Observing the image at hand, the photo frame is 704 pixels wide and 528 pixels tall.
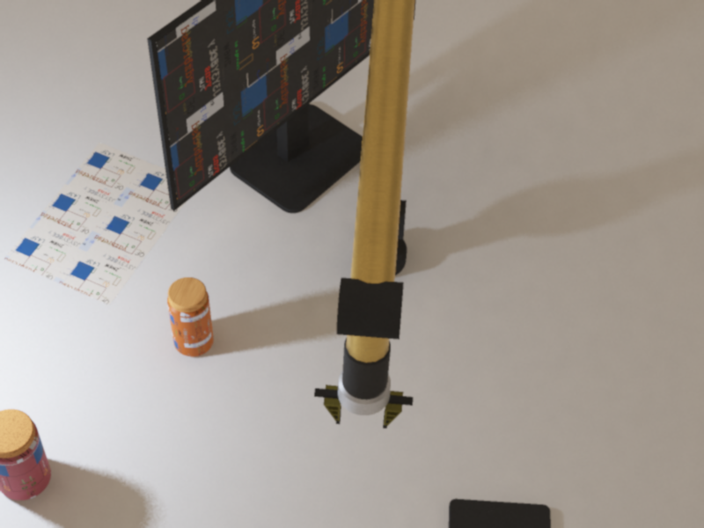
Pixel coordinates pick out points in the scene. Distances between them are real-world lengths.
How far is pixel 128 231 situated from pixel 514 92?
768 millimetres

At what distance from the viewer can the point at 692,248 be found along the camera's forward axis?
2.325 metres

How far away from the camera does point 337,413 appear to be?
1.678m

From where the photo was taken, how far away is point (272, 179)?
2388mm

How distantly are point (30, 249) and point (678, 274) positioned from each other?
1099mm

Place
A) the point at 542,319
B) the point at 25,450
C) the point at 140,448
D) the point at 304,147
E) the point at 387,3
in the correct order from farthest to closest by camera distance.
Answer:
1. the point at 304,147
2. the point at 542,319
3. the point at 140,448
4. the point at 25,450
5. the point at 387,3

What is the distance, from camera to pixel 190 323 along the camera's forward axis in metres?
2.092

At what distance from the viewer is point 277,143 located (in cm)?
239.8

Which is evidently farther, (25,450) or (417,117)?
(417,117)

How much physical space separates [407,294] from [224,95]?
17.73 inches

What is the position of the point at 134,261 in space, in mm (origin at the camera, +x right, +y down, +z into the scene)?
(-367, -4, 2286)

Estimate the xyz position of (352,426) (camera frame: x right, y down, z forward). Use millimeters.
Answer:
(1, 252, 2102)

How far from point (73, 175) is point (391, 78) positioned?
0.956 m

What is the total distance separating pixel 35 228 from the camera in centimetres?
232.5

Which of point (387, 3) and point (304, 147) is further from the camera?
point (304, 147)

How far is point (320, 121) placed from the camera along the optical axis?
2.474 m

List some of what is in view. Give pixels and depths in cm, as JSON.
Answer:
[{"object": "jar", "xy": [190, 317], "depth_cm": 207.9}]

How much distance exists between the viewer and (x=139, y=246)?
230.5cm
